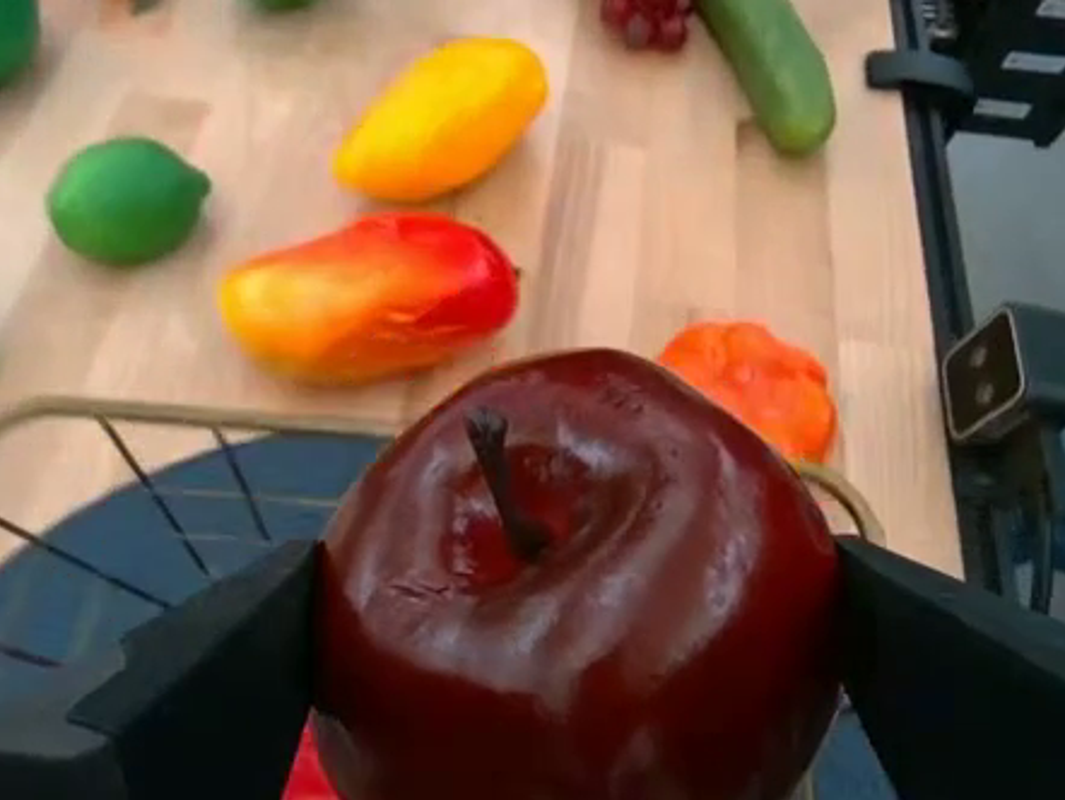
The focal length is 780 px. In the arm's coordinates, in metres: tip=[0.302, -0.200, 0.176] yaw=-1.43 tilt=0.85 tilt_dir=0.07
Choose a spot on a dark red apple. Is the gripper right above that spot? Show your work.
Dark red apple: at (579, 613)
Going straight down, the gripper lands at: (569, 577)
Gap right in the picture ≈ -0.004 m
Gap up in the picture ≈ -0.013 m
Picture right, in the arm's axes = (cos(yaw), sin(yaw)) = (cos(-1.43), sin(-1.43)) = (0.140, -0.990)
Picture up, in the arm's axes = (-sin(yaw), cos(yaw)) = (0.990, 0.140)
Move = gap right × picture right + gap up × picture up = -0.004 × (0.140, -0.990) + (-0.013) × (0.990, 0.140) = (-0.013, 0.002) m
New position = tip + move = (0.302, -0.200) + (-0.013, 0.002) = (0.289, -0.198) m
Distance to move = √((-0.013)² + 0.002²) = 0.013 m
Lined up (within 0.02 m)? 0.013 < 0.02, so yes
